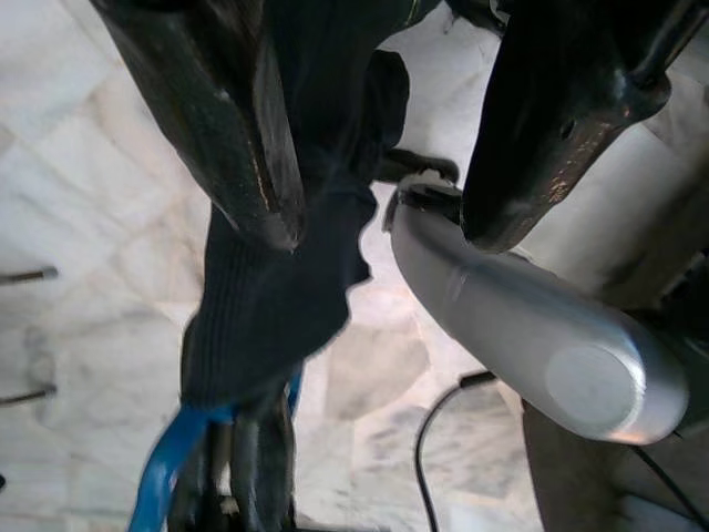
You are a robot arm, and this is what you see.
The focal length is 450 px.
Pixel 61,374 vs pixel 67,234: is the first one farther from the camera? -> Yes
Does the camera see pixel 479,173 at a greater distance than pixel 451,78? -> No
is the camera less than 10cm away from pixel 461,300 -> No
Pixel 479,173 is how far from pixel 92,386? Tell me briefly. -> About 118.6cm, straight-line.
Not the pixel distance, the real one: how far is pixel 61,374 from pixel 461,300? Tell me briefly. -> Looks like 106.2cm.
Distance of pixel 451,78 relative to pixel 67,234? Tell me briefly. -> Roughly 79.0cm in a straight line.
